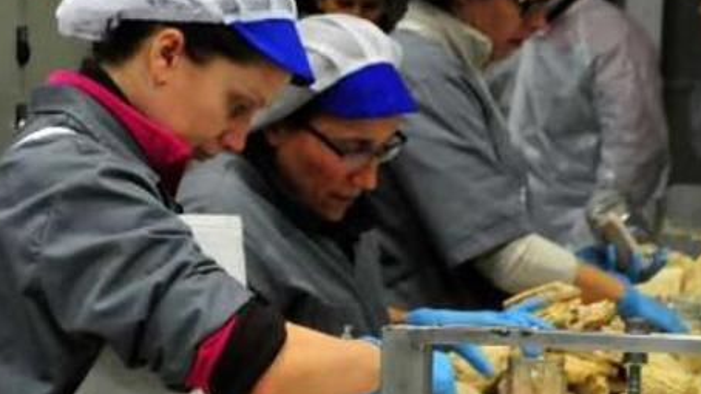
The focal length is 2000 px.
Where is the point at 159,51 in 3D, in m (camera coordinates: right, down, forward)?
(-0.21, -0.16, 2.25)

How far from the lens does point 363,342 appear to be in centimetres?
228

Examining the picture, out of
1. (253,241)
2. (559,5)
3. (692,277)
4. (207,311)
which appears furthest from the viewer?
(559,5)

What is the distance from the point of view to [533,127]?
573 cm

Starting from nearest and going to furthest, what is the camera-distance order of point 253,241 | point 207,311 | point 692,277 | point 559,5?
point 207,311
point 253,241
point 692,277
point 559,5

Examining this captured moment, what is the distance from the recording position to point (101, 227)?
209 centimetres

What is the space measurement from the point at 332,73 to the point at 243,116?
32 centimetres

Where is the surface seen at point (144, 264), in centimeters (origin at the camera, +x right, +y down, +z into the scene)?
(-21, 7, 207)

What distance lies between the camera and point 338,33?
2640mm

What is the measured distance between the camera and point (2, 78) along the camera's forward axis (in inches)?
160

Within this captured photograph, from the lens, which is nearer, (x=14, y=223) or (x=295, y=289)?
(x=14, y=223)

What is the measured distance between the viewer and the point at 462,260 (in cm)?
318

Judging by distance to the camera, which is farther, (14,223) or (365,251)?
(365,251)

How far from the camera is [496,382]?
267cm

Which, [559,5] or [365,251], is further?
[559,5]

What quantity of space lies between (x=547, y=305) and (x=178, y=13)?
3.02ft

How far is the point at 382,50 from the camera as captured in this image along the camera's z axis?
2657 mm

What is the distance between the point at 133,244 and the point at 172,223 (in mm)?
61

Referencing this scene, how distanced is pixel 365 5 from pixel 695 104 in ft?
4.86

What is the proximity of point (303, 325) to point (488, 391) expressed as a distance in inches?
11.8

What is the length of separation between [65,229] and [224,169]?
0.51 metres

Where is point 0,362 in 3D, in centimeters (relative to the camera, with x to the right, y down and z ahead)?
(-39, 18, 219)

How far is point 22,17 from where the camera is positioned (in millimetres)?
4160
